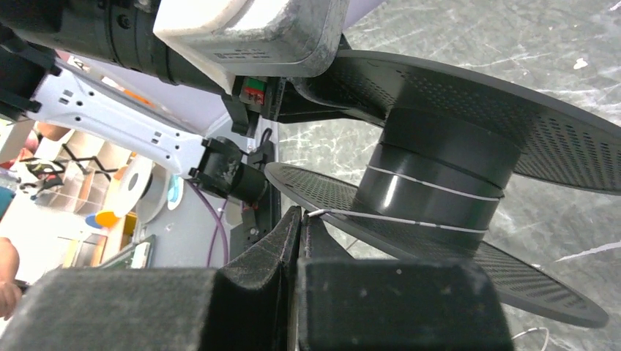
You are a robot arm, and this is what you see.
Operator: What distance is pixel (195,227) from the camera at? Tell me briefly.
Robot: Its depth is about 27 inches.
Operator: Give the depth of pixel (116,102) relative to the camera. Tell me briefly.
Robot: 16 inches, roughly.
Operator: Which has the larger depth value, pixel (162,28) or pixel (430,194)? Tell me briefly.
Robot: Pixel (430,194), I'd say.
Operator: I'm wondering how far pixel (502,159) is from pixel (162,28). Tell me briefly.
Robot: Around 7 inches, point to point.
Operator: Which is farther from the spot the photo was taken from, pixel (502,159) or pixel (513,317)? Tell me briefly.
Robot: I'd go with pixel (513,317).
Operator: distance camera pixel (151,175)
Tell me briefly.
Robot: Around 33 inches.
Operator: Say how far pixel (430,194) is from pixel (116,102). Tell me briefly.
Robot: Best guess: 16 inches.
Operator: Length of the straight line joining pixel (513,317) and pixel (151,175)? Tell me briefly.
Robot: It's about 33 inches.
